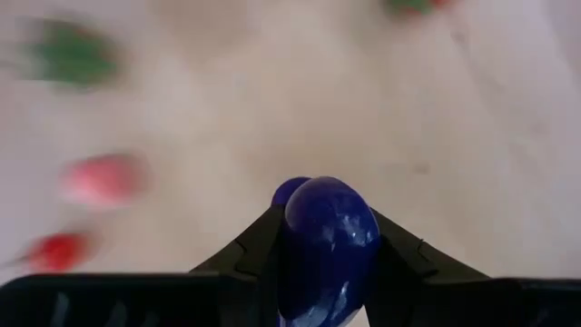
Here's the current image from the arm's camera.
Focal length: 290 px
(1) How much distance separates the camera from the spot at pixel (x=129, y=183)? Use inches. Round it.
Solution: around 7 inches
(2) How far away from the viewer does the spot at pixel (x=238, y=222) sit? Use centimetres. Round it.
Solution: around 18 centimetres
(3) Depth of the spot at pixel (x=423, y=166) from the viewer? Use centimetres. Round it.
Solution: around 17 centimetres
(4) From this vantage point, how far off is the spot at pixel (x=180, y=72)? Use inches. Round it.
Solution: around 7 inches
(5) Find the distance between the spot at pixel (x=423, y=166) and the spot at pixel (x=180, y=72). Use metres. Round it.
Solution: around 0.15 metres
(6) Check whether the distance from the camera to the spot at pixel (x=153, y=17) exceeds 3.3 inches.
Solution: yes
